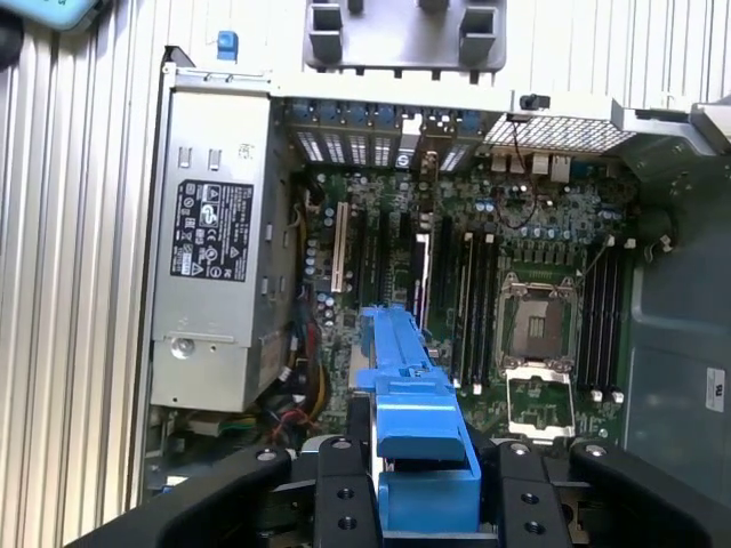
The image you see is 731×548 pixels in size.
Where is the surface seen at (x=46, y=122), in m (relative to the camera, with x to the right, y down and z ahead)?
(-0.339, -0.168, 0.475)

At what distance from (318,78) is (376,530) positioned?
27.5cm

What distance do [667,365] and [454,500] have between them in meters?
0.364

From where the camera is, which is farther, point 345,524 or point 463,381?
point 463,381

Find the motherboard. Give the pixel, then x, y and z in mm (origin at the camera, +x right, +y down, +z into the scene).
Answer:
(457, 284), at (90, 4, 439)

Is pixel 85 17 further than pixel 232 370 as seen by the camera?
Yes

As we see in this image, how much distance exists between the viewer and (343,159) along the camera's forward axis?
421 millimetres

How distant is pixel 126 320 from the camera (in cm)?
47.2

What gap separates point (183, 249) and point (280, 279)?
0.304 feet

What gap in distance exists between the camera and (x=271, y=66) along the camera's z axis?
0.464m

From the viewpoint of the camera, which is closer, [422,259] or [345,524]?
[345,524]

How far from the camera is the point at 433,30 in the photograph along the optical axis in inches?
18.12

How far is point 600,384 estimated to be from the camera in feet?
1.435

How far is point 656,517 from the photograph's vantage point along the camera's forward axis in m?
0.095

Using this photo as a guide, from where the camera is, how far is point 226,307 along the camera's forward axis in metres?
0.297

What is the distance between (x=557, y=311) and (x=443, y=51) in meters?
0.286

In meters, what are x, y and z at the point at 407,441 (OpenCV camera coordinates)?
(0.010, 0.039, 0.110)

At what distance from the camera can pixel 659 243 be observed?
0.411m
